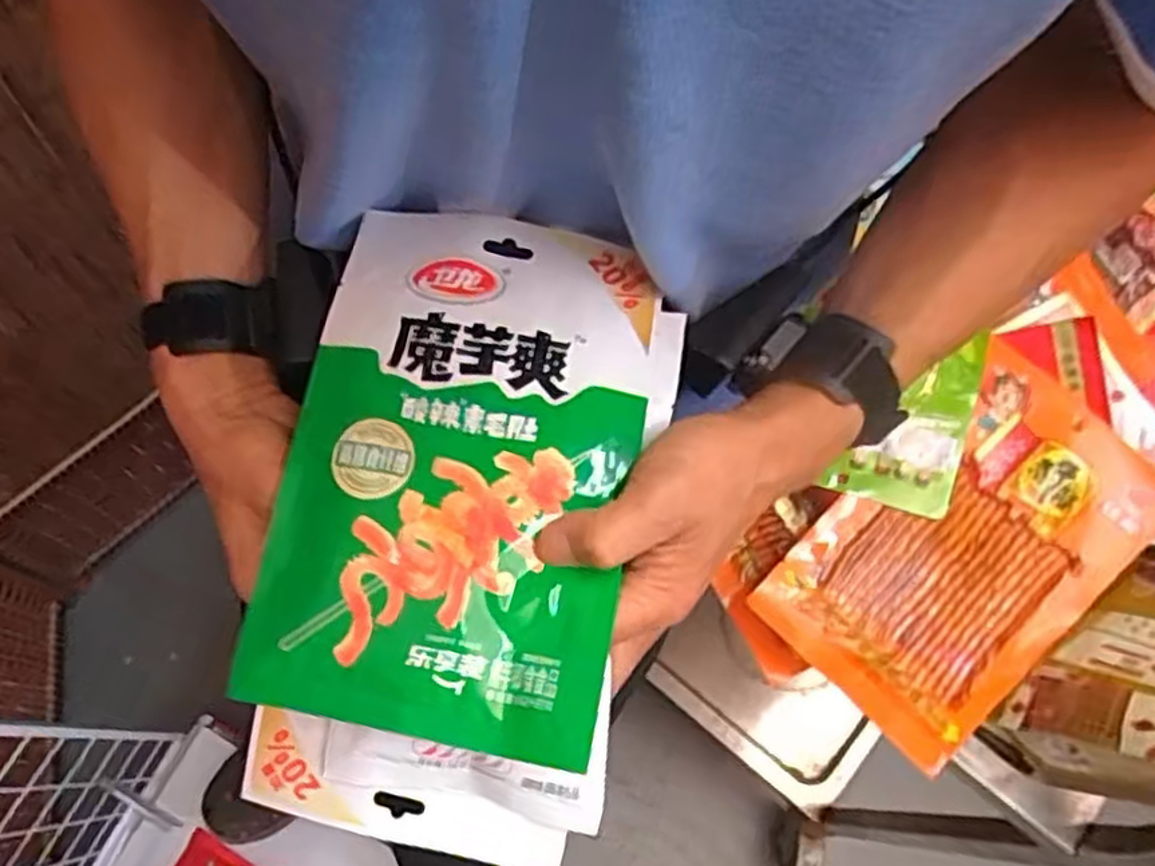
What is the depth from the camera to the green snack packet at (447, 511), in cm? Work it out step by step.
Edge pixels: (527, 222), (404, 736)
True size across the view ≈ 23.2 cm
Apparent size = √((527 − 404)² + (736 − 222)²) = 529 px
Focal length ≈ 860 px
Depth = focal length × true size ÷ apparent size = 860 × 23.2 ÷ 529 = 37.7 cm
